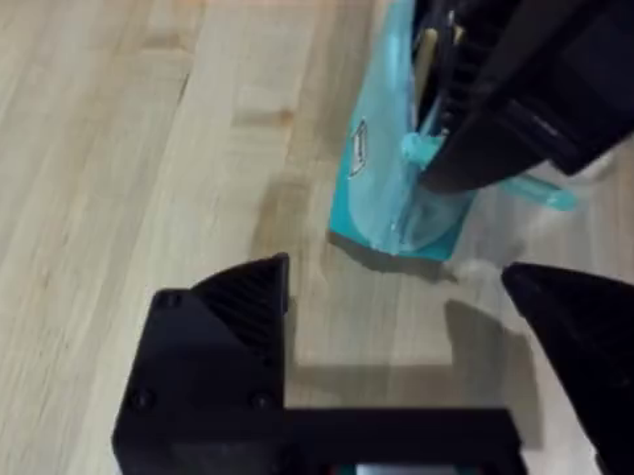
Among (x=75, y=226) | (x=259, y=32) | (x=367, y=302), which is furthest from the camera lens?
(x=259, y=32)

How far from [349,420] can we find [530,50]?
10.0 centimetres

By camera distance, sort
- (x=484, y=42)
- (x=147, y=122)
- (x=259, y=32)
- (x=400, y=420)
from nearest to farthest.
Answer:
(x=400, y=420) → (x=484, y=42) → (x=147, y=122) → (x=259, y=32)

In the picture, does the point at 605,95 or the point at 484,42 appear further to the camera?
the point at 484,42

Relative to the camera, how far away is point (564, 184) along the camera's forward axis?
0.34 m

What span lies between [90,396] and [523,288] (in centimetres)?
26.0

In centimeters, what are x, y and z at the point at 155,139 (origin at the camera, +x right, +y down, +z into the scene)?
(-12.2, -7.4, 35.8)

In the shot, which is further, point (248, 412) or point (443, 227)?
point (443, 227)

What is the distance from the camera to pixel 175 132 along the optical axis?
1.179ft

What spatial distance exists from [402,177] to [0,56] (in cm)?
36.4

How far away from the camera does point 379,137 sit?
25.1 cm

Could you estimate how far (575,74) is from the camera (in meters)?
0.12

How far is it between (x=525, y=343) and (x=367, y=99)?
0.580 ft

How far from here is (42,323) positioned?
31.3cm

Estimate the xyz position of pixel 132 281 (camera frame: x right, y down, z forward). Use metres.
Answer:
(-0.126, 0.030, 0.321)

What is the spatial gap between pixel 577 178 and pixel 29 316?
0.38 metres

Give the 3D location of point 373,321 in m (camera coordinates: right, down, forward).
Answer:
(0.036, 0.054, 0.310)

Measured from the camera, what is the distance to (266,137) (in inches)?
14.01

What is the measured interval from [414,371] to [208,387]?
0.20 meters

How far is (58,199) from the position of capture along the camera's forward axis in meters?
0.34

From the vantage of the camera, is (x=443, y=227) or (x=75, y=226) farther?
(x=75, y=226)

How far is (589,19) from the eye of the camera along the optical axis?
11.7cm

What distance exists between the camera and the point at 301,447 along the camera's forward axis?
104 mm
